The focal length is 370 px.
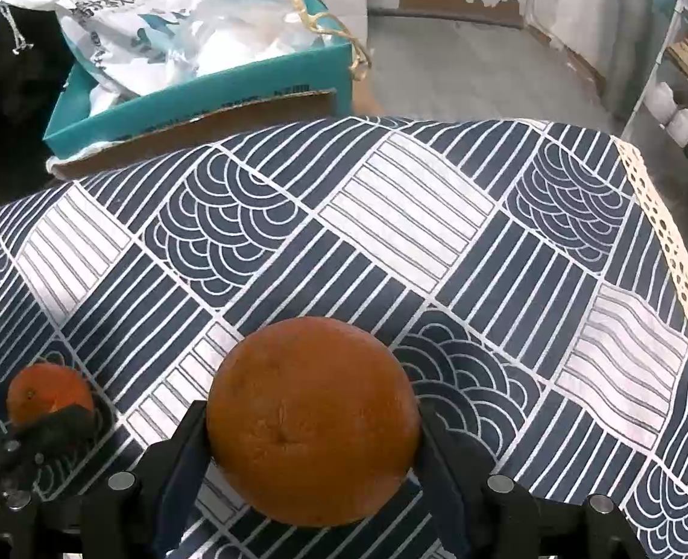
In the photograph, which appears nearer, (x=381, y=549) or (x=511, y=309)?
(x=381, y=549)

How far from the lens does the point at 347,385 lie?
85mm

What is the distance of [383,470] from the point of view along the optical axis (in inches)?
3.32

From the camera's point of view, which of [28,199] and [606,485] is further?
[28,199]

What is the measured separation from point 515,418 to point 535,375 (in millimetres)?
23

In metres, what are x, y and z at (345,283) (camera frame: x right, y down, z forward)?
(0.001, 0.002, 0.180)

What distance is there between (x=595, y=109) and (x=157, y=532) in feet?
4.518

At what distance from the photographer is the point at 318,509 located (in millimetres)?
81

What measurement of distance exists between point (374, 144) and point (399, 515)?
0.186 m

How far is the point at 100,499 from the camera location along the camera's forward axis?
0.055 metres

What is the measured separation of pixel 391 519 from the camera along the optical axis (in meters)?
0.129

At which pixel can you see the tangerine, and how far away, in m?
(49, 394), 0.117 m

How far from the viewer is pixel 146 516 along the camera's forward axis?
0.057m

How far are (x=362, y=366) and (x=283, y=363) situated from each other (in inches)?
0.75

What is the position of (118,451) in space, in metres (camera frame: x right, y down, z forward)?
(-0.108, 0.081, 0.141)

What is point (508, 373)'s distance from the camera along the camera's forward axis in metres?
0.157

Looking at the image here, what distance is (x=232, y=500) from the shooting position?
0.134 metres

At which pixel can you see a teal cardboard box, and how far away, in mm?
(206,89), 313 mm
